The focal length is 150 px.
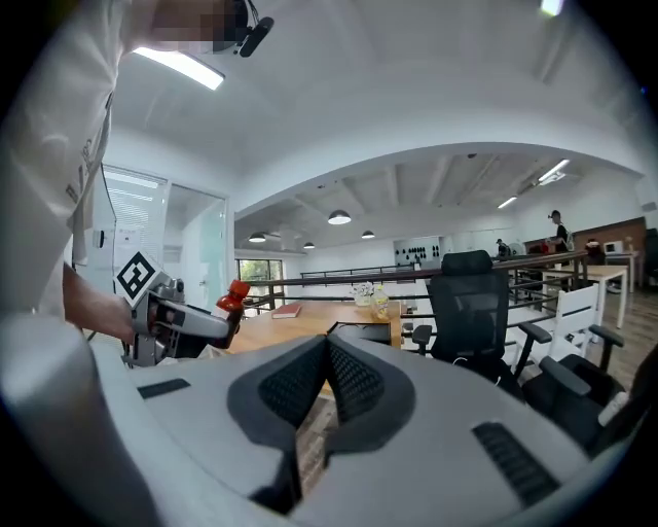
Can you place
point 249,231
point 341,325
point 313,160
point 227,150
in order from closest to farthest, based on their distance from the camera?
point 341,325
point 313,160
point 227,150
point 249,231

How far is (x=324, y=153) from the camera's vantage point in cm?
166.2

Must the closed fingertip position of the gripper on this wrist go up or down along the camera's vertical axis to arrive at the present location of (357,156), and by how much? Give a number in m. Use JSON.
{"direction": "up", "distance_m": 1.170}

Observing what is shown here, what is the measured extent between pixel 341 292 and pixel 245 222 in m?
4.82

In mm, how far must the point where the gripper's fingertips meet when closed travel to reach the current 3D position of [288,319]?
988

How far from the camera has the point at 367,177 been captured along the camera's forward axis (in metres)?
4.24

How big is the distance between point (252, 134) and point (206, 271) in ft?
8.64

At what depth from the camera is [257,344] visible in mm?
624

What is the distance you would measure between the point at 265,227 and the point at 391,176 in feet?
15.97

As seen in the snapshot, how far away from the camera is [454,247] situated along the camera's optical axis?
215.61 inches

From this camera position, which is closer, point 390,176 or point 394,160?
point 394,160

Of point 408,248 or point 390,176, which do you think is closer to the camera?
point 390,176

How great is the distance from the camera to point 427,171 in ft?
12.07

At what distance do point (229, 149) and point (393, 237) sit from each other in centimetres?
649.6

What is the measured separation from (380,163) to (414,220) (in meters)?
5.57

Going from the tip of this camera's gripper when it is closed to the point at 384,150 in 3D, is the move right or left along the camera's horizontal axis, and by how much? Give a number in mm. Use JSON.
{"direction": "right", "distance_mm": 559}

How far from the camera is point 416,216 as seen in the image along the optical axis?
6007mm

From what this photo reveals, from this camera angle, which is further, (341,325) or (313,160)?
(313,160)

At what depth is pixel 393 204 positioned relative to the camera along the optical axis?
5884mm

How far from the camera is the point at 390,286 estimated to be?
6454mm

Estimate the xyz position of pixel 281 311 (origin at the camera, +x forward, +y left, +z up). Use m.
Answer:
(1.103, 0.369, -0.382)

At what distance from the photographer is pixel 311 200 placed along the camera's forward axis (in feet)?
16.79

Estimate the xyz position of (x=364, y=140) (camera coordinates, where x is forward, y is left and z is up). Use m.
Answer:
(1.450, -0.382, 1.339)

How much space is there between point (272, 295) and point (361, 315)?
1511 millimetres

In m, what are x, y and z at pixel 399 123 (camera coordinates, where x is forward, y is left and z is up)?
(1.283, -0.763, 1.516)

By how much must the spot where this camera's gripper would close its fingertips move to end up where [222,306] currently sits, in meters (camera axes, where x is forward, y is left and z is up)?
(0.086, 0.149, -0.013)

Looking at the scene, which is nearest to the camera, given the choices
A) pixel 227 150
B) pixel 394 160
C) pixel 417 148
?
pixel 417 148
